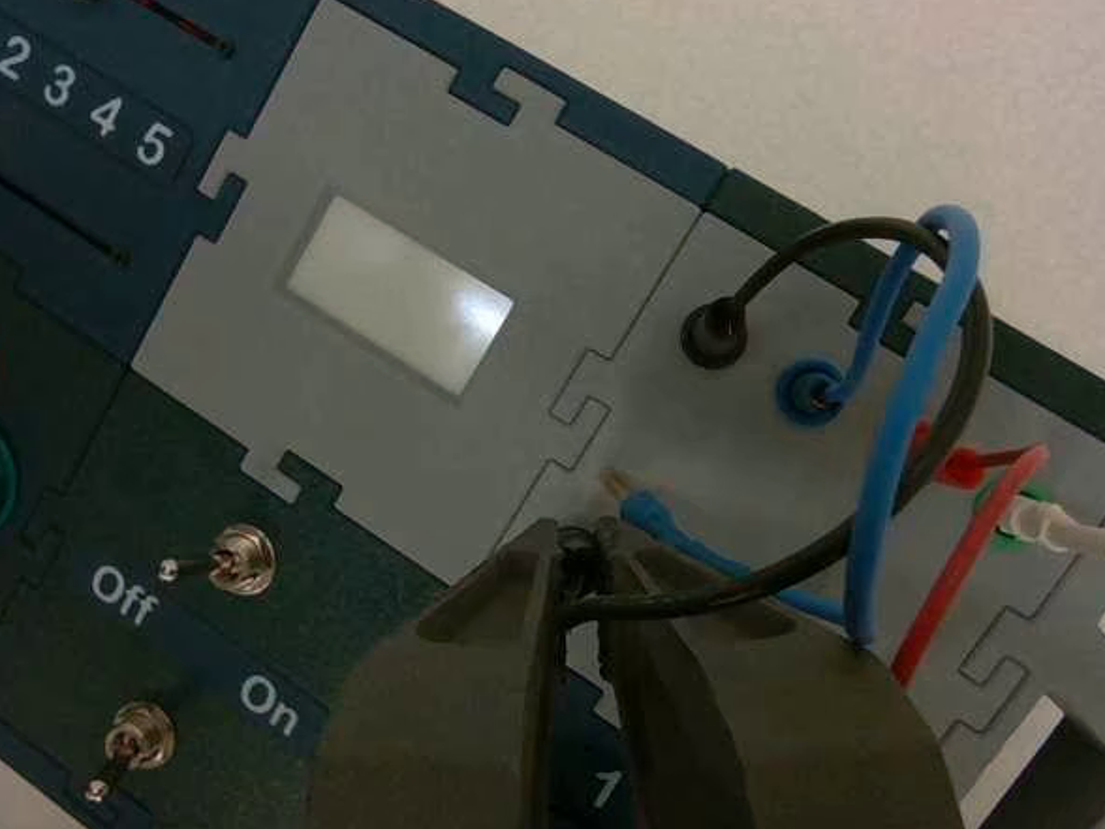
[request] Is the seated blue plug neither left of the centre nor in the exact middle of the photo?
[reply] yes
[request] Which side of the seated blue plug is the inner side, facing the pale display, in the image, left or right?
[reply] left
